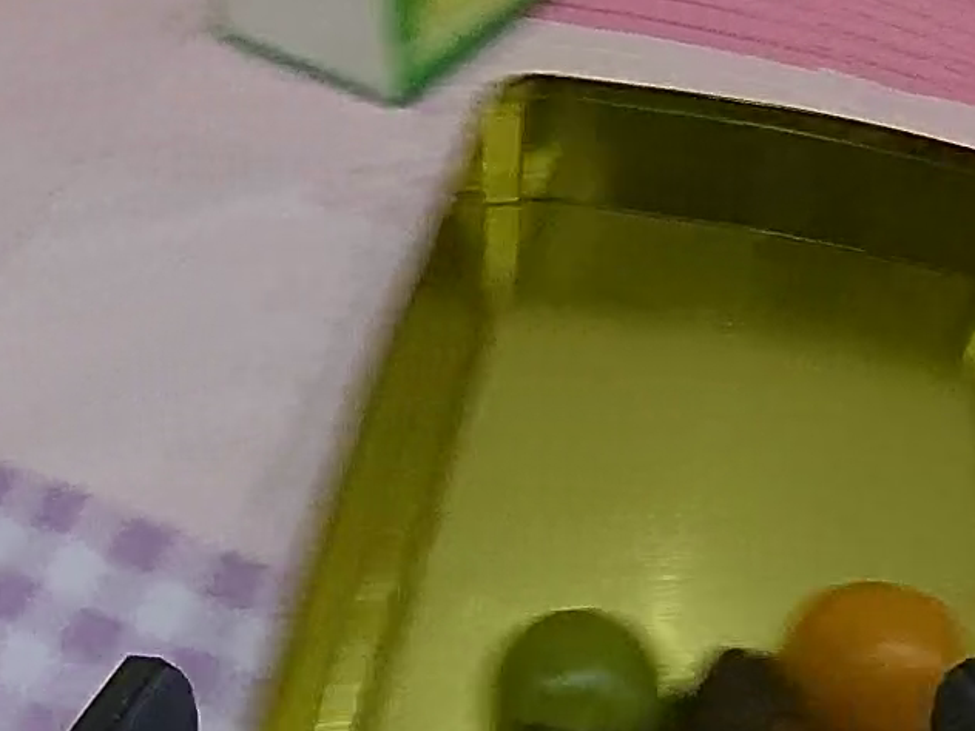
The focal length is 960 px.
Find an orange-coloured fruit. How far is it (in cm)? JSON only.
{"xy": [866, 657], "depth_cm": 17.8}
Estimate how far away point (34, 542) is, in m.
0.213
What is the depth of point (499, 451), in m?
0.239
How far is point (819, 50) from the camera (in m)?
0.359
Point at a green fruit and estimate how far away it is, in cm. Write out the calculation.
Pixel: (574, 685)
Edges: (497, 709), (661, 709)
Apparent size = 661 - 497 = 164 px
Physical size ≈ 3.1 cm
Depth = focal length * physical size / apparent size = 960 * 3.1 / 164 = 18.1 cm
